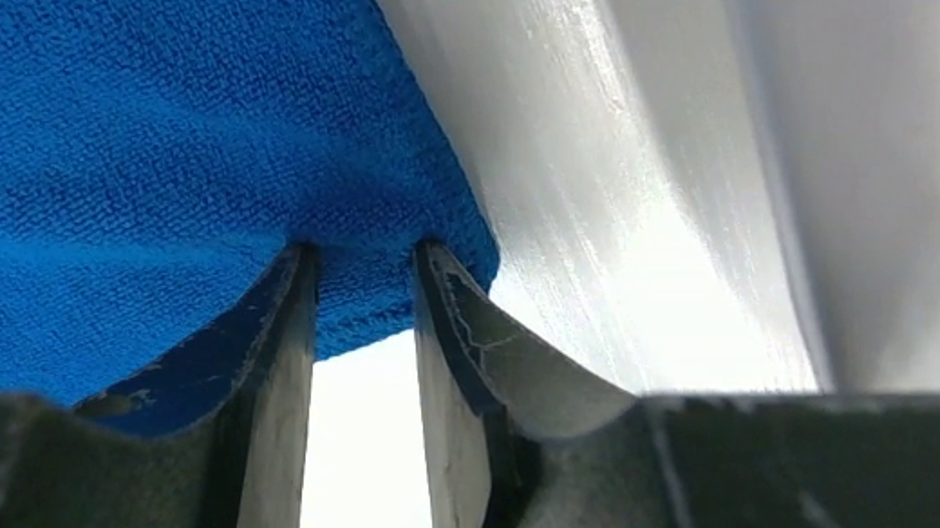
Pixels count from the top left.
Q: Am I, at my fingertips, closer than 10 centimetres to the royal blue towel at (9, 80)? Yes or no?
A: Yes.
